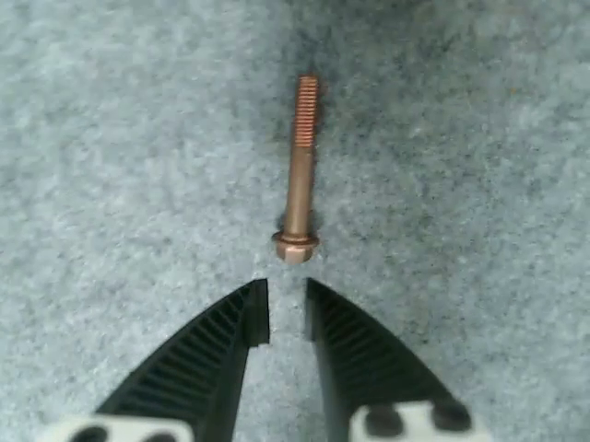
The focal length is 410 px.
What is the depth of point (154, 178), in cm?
17.8
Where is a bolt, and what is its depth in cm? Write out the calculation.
Position in the image: (300, 175)
Edge pixels: (295, 262), (297, 87)
Apparent span = sqrt((297 - 295)**2 + (262 - 87)**2) = 175 px
True span ~ 7.2 cm
Depth = focal length * true span / apparent span = 410 * 7.2 / 175 = 16.9 cm
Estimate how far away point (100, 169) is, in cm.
17.6
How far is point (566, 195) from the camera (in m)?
0.18
